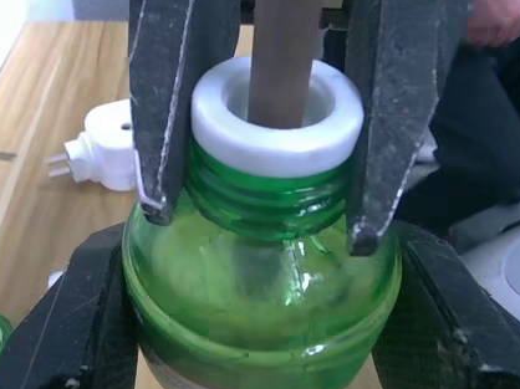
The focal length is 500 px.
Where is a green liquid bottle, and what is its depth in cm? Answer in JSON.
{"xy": [263, 320], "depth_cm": 6.3}
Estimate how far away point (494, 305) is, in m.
0.06
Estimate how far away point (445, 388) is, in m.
0.06
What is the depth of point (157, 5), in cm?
6.6
